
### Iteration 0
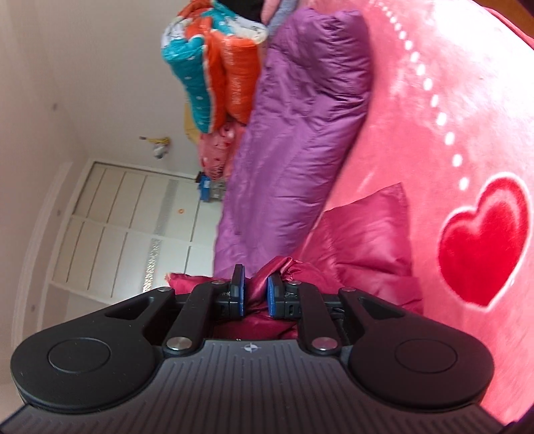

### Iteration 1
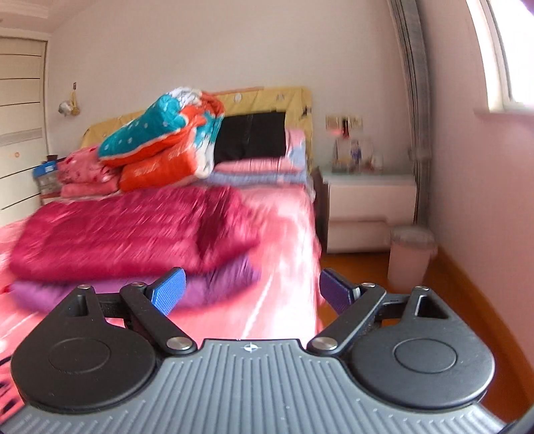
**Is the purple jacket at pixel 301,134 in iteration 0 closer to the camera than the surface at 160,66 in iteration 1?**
yes

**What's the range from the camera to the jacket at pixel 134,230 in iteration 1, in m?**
0.4m

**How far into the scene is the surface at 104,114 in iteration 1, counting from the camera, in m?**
1.7m

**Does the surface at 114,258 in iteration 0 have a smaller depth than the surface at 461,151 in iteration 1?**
no

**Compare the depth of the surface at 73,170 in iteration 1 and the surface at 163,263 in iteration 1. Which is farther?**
the surface at 73,170 in iteration 1

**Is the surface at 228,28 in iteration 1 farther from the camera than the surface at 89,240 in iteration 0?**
no

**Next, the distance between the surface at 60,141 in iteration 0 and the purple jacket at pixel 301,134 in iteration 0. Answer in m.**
2.8m

